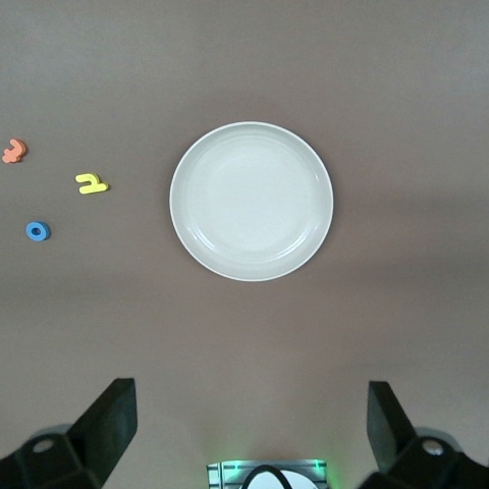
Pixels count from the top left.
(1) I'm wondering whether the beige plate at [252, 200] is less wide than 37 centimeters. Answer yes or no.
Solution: yes
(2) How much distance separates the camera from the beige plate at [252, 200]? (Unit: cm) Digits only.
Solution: 49.8
